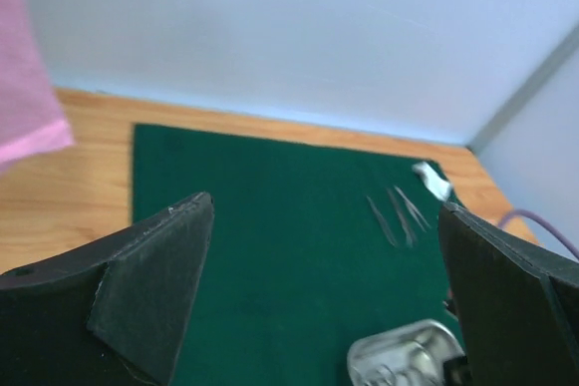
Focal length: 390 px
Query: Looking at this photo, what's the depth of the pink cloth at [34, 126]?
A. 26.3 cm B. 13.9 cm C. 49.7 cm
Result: A. 26.3 cm
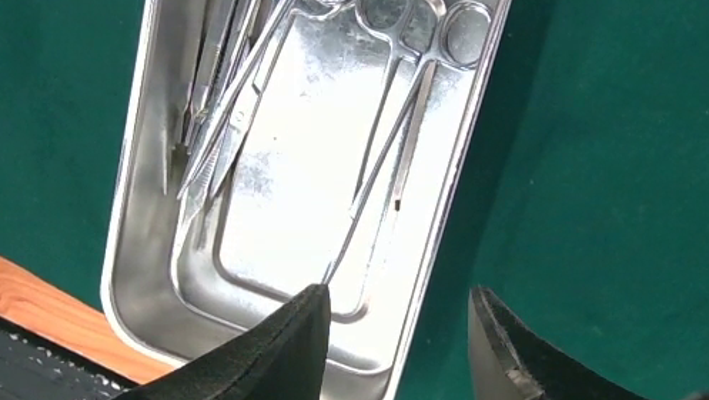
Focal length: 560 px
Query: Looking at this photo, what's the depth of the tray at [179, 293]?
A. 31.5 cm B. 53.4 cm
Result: A. 31.5 cm
